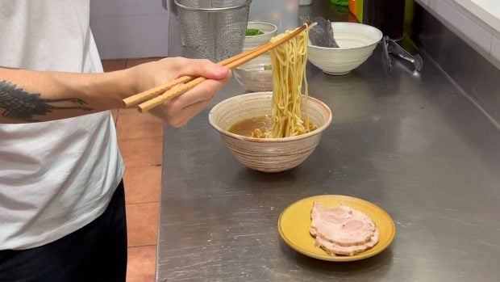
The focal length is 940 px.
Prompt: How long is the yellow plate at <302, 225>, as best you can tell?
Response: Approx. 0.6 feet

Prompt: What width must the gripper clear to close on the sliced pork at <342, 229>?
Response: Approx. 0.3 feet

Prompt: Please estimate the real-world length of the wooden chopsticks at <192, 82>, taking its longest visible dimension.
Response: Approx. 0.9 feet

